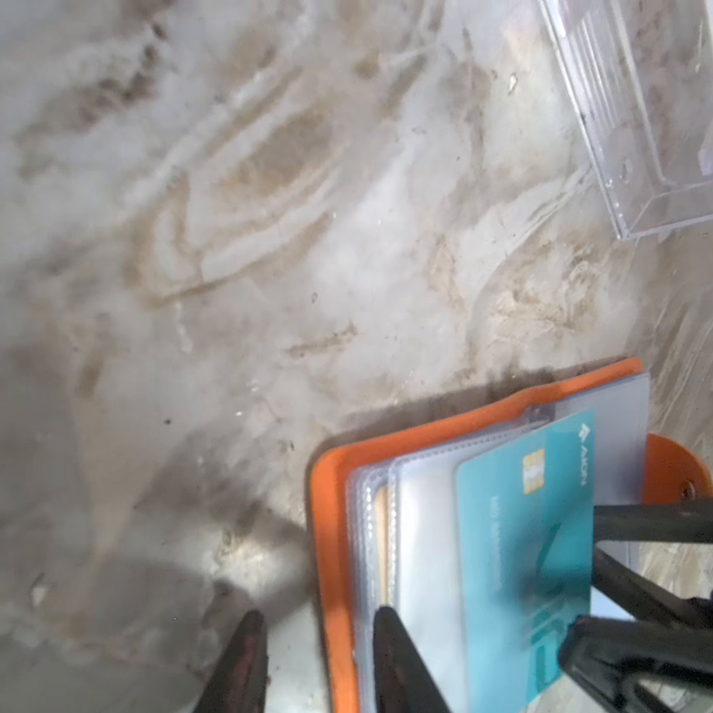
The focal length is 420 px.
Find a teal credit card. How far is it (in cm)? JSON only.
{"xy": [526, 500], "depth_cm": 11.7}
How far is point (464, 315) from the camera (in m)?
0.12
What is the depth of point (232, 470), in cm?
8.9
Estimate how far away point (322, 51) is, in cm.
8.6
